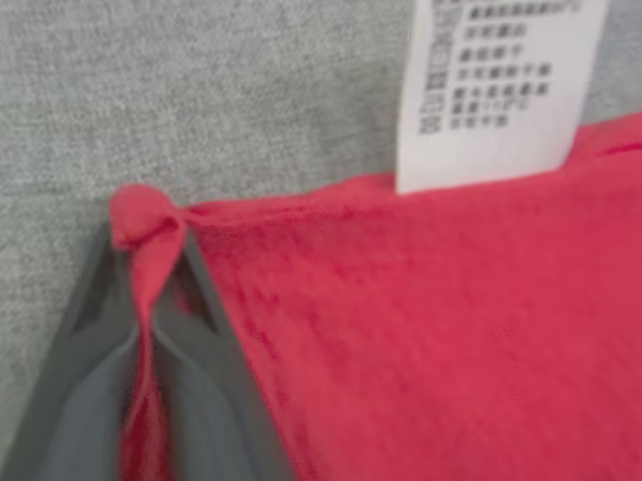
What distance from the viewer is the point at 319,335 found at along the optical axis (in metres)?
0.094

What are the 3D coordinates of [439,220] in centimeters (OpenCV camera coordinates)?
(1.8, -0.3, 10.8)

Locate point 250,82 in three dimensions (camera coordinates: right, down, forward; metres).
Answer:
(-0.012, -0.027, 0.106)

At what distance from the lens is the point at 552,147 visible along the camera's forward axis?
114 millimetres

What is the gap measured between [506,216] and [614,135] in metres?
0.031

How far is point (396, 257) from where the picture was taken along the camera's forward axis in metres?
0.103

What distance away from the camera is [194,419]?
0.232ft

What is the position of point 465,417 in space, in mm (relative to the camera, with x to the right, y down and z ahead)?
(19, 24, 96)

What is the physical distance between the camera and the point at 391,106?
4.47 inches

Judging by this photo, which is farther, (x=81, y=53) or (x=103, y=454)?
(x=81, y=53)

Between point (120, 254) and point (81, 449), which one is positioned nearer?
point (81, 449)

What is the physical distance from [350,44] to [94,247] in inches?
2.40

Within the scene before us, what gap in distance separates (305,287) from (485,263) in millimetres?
30

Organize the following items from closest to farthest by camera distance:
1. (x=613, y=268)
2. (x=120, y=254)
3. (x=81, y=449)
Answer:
(x=81, y=449) → (x=120, y=254) → (x=613, y=268)

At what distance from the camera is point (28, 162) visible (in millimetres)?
87

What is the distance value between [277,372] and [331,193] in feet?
0.099

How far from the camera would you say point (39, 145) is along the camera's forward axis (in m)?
0.088

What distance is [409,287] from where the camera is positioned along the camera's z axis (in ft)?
0.333

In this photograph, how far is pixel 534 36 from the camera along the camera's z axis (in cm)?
9.8

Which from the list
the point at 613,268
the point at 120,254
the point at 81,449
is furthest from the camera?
the point at 613,268

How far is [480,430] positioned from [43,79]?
0.083m

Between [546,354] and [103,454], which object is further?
[546,354]
